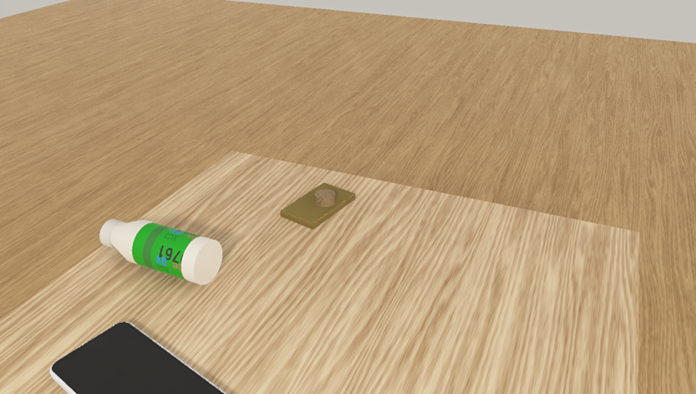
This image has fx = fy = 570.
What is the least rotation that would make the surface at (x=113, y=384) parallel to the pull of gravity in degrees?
90°
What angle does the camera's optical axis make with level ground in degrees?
31°
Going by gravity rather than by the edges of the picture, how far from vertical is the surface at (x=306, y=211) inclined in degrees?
90°
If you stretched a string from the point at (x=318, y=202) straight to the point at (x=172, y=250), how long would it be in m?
0.193 m
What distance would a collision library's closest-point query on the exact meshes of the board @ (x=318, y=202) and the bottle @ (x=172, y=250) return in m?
0.111 m
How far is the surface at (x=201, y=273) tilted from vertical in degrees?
0°
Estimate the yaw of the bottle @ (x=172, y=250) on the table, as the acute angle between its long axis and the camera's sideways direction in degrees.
25°
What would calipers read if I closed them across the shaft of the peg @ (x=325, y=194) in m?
0.025 m
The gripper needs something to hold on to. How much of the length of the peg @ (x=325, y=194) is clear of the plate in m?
0.011 m
